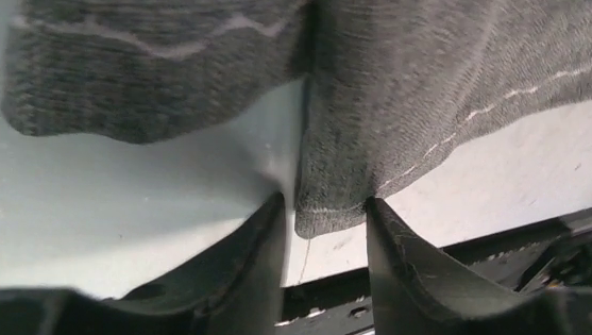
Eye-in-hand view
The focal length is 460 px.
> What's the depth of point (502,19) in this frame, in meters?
~0.131 m
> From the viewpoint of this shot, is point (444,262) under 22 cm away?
yep
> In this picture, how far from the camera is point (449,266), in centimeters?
~8.9 cm
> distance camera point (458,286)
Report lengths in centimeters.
~7.5 cm
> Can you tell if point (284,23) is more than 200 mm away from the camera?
nope
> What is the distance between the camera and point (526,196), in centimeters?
~27.9 cm
